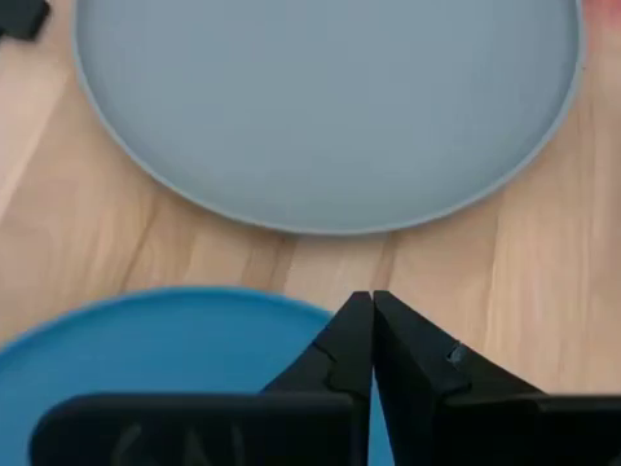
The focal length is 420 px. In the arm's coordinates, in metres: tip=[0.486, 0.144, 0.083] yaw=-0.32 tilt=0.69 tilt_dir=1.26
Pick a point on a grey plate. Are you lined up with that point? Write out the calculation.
Grey plate: pixel (327, 104)
Going straight down, the gripper lands at: (354, 336)
Offset right in the image ≈ -0.012 m
Offset up in the image ≈ 0.114 m
Image right, in the arm's axes = (cos(yaw), sin(yaw)) = (cos(-0.32), sin(-0.32)) = (0.949, -0.315)
Image up, in the arm's axes = (-sin(yaw), cos(yaw)) = (0.315, 0.949)
Move = offset right × image right + offset up × image up = -0.012 × (0.949, -0.315) + 0.114 × (0.315, 0.949) = (0.025, 0.112) m
Target = tip + move = (0.486, 0.144) + (0.025, 0.112) = (0.511, 0.256) m
Length of the move = √(0.025² + 0.112²) = 0.115 m
Lined up (within 0.02 m)? 0.115 ≥ 0.02, so no
